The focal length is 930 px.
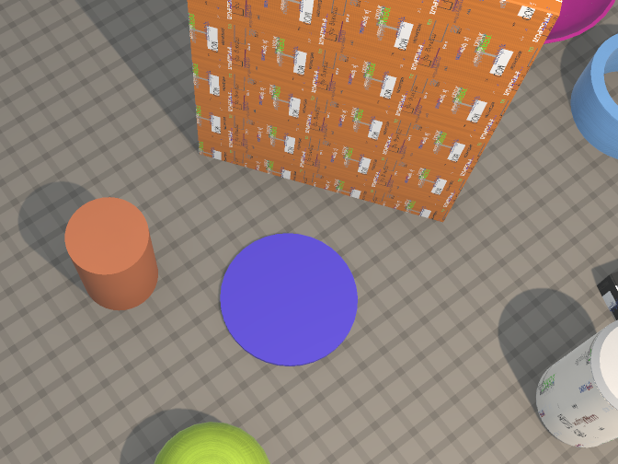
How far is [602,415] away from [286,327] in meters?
0.232

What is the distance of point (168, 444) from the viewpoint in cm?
60.5

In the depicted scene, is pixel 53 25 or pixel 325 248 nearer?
pixel 325 248

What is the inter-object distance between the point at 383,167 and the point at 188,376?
8.22 inches

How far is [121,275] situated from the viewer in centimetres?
62.2

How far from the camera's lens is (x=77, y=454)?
65.1 centimetres

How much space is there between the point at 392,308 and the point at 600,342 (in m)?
0.173

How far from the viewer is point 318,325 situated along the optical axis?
0.694 m

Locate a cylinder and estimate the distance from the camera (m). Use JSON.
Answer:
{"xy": [112, 252], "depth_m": 0.619}

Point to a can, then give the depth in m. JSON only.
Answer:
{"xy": [615, 383], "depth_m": 0.573}

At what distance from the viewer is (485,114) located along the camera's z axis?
0.576 m

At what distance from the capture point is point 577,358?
0.608 metres

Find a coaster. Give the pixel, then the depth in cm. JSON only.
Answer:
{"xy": [289, 299], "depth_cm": 70.0}

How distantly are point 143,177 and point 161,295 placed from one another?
99 mm

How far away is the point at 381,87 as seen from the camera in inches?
22.84

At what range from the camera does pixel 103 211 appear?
0.630 metres

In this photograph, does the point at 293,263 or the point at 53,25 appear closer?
the point at 293,263

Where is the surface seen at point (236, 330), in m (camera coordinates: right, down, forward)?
(-0.054, 0.073, 0.688)

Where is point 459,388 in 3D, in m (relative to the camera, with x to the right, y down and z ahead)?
(0.112, 0.116, 0.689)
